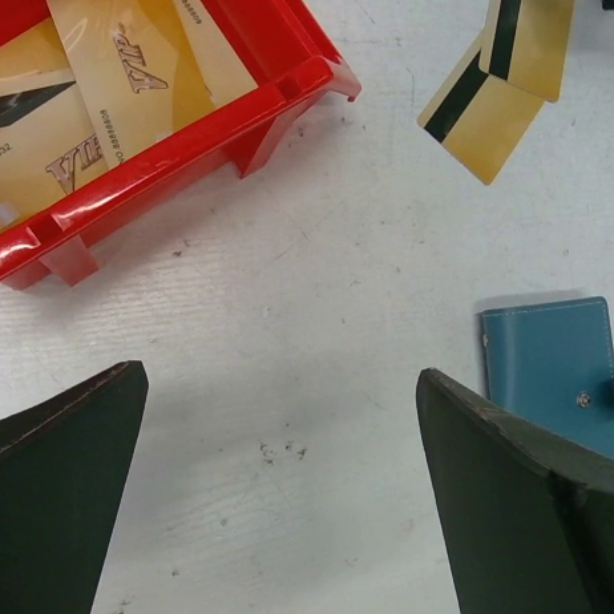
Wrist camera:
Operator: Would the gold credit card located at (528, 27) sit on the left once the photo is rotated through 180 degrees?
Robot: yes
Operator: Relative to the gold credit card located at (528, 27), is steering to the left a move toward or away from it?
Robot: away from
